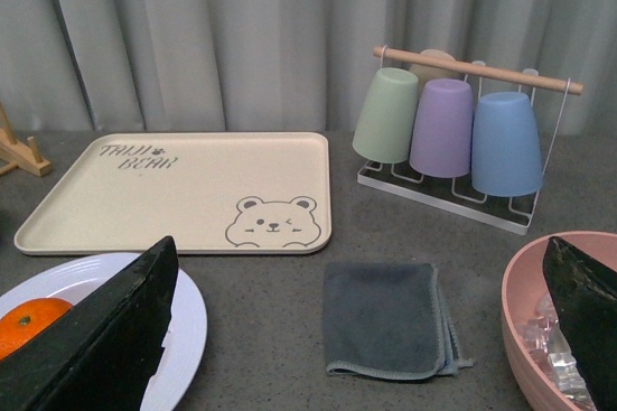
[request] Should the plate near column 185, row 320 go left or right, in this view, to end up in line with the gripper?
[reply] right
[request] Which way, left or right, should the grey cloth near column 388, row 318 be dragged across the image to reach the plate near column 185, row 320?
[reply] left
